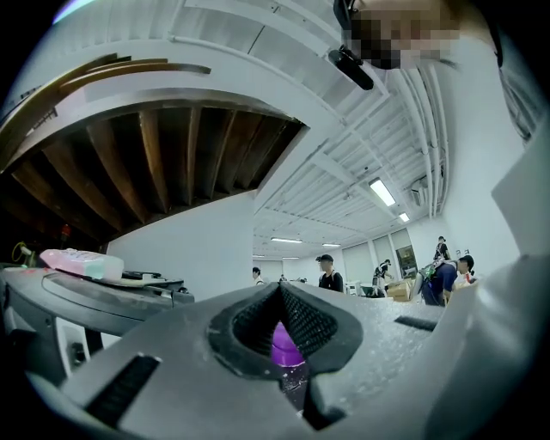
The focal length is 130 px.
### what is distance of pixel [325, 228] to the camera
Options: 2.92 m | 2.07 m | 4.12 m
4.12 m

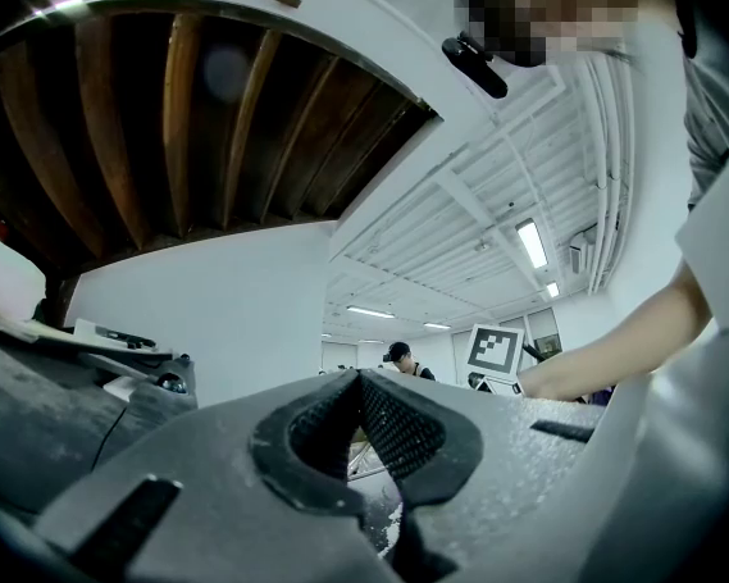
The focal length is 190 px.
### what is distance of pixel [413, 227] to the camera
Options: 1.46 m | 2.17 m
2.17 m

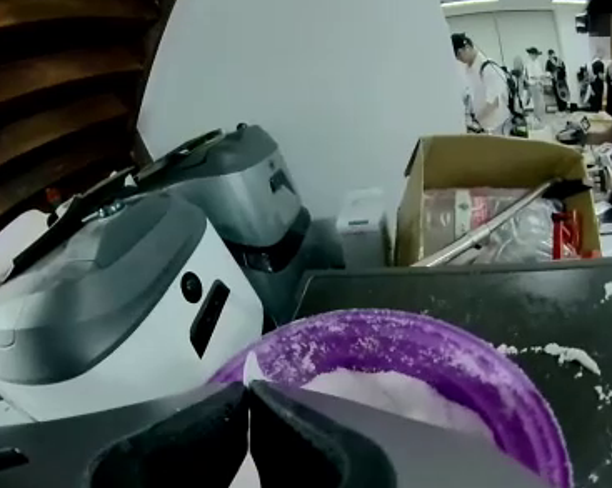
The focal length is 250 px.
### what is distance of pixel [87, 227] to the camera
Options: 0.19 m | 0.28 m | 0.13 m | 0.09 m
0.28 m

